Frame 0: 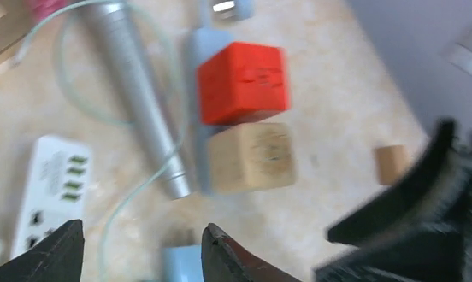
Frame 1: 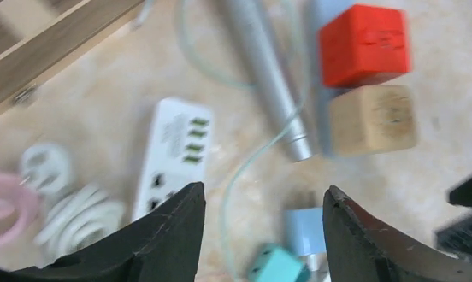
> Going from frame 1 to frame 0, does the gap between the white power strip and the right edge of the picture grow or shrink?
Grow.
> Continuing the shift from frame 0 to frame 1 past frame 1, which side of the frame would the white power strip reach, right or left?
Right.
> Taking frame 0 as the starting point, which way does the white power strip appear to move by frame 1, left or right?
Right.
